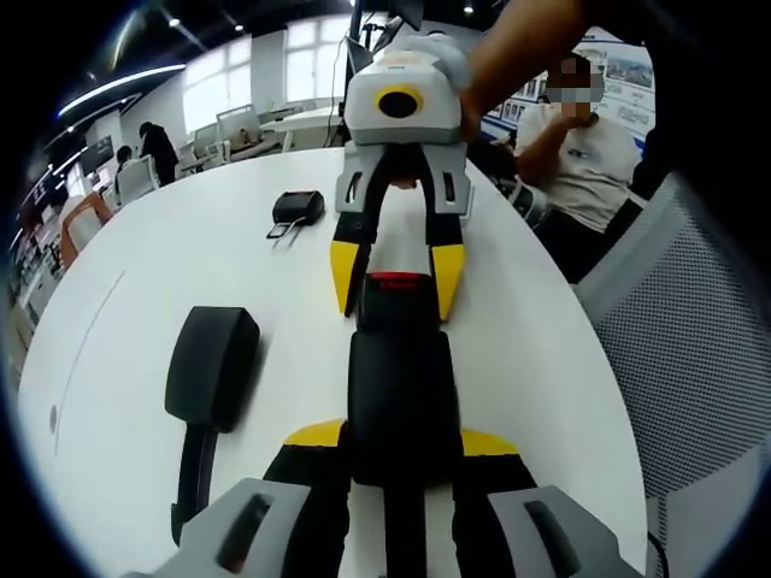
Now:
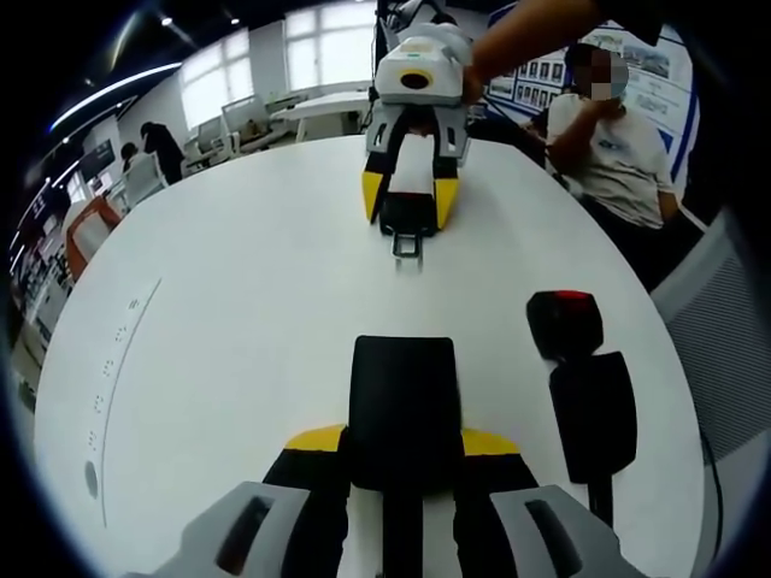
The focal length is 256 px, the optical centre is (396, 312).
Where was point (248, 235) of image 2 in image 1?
[189, 234]
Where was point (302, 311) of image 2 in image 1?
[198, 288]
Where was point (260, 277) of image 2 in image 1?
[184, 265]
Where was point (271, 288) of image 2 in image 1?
[187, 272]
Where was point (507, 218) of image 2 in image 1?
[401, 213]
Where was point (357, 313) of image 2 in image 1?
[228, 289]
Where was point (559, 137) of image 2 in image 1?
[527, 148]
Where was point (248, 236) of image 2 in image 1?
[189, 235]
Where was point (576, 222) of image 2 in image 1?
[490, 216]
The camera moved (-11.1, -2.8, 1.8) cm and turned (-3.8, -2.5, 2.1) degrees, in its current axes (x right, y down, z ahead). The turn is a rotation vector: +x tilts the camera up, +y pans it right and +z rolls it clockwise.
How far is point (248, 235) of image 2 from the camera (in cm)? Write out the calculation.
Same point in image 1: (189, 234)
Lens distortion: too large to triangulate
Estimated depth ~ 23.7 cm
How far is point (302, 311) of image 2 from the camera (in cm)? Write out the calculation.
Same point in image 1: (198, 288)
Lens distortion: too large to triangulate
Estimated depth ~ 17.4 cm
